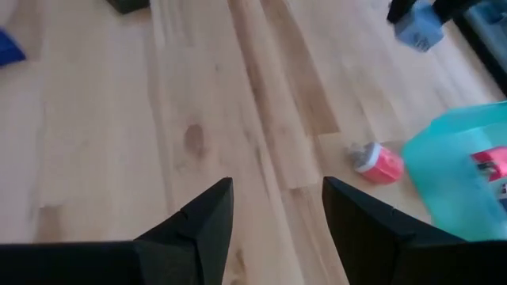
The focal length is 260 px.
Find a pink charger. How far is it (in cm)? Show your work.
Location: (379, 165)
Opposite edges: (351, 147), (399, 177)
Apparent size = √((399 − 351)² + (177 − 147)²) = 57 px
Actual size ≈ 5.5 cm
Distance from the camera = focal length × actual size / apparent size = 260 × 5.5 / 57 = 25.1 cm
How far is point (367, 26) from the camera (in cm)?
37.4
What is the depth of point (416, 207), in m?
0.261
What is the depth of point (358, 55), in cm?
33.9
